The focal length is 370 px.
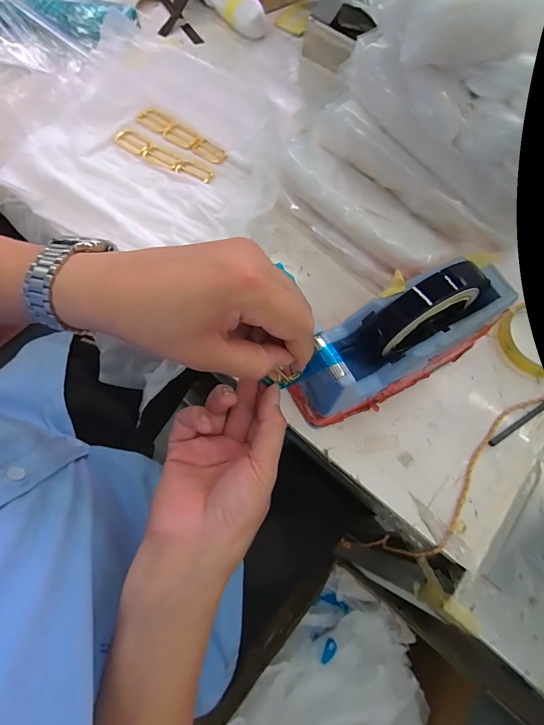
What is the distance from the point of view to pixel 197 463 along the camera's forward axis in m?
0.292

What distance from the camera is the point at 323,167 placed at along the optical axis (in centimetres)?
39.7

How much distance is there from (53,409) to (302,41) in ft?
2.197

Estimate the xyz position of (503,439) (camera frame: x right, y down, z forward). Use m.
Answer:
(0.224, 0.074, 0.353)

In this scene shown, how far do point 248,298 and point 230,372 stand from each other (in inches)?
2.28

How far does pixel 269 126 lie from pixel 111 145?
0.697 feet

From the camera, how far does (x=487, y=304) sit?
312mm

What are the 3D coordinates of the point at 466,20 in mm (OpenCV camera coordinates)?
(120, -212, 226)

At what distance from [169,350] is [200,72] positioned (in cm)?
44.3

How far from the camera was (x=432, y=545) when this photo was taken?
1.048ft

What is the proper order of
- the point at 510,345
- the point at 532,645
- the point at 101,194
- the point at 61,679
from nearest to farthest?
the point at 61,679 < the point at 532,645 < the point at 510,345 < the point at 101,194

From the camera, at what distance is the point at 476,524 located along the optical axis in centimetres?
32.5

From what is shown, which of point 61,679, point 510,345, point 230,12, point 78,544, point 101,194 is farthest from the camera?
point 230,12

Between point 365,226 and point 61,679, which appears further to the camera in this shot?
point 365,226

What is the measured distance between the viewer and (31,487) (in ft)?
0.815

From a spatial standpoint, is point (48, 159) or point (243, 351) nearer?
point (243, 351)

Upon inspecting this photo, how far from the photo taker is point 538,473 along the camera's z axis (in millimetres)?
346

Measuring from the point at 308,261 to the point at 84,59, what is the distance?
393 millimetres

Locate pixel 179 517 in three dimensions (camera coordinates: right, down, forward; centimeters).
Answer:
(-5.9, 10.0, 23.5)

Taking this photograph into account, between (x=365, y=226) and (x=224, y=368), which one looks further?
(x=365, y=226)

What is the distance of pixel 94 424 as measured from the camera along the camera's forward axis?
1.385 feet

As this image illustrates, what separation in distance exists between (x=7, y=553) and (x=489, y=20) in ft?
1.401

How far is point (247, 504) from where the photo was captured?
24.1 cm
